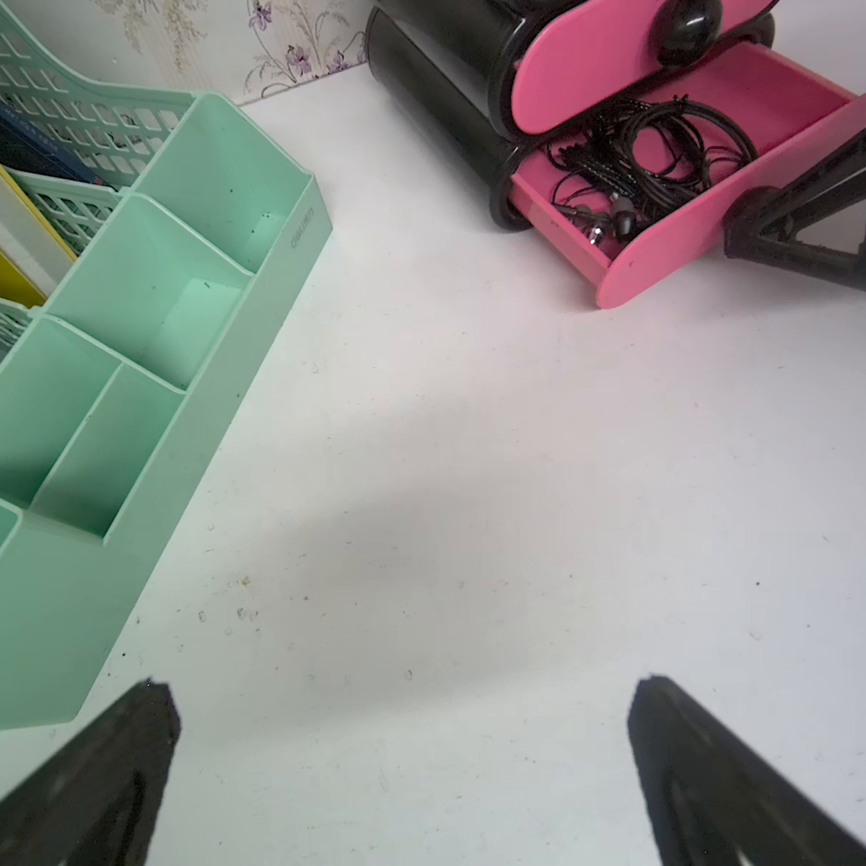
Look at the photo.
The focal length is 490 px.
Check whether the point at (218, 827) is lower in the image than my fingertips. yes
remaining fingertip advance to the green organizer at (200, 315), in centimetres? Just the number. 24.3
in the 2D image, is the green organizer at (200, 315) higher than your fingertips yes
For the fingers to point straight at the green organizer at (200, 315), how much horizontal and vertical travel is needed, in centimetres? left: 12.8, then up: 0.8
